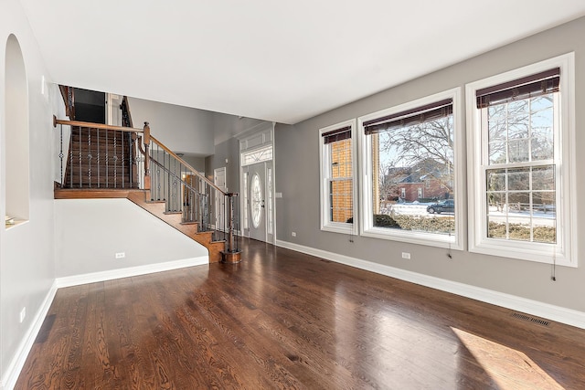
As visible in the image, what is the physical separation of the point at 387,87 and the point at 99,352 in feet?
14.3

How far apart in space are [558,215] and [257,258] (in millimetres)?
4301

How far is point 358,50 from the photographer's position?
303cm

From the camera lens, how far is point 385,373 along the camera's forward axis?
1.93m

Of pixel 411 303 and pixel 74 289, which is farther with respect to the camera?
pixel 74 289

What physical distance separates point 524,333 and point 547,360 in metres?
0.41

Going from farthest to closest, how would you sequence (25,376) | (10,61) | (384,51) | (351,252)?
1. (351,252)
2. (384,51)
3. (10,61)
4. (25,376)

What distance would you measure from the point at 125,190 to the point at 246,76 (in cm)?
248

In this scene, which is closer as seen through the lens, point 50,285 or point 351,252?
point 50,285

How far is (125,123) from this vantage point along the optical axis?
647 cm

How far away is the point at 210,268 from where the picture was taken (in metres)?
4.79

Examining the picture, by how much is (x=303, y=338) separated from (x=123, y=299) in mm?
2320

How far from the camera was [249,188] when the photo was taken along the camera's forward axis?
25.9 ft

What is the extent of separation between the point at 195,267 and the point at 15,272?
2.91m

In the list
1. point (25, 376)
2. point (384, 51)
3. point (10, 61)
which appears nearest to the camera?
point (25, 376)

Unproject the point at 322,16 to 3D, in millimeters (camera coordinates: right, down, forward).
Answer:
(253, -1518, 2453)

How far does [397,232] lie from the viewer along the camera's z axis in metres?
4.16

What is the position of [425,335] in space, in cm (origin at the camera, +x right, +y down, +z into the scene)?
(112, 118, 242)

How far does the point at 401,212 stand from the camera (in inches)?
165

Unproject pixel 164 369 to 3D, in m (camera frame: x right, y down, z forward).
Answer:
(-0.88, 1.21, 1.99)

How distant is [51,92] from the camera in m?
3.63

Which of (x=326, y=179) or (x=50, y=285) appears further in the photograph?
(x=326, y=179)

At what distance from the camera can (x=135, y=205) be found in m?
4.49
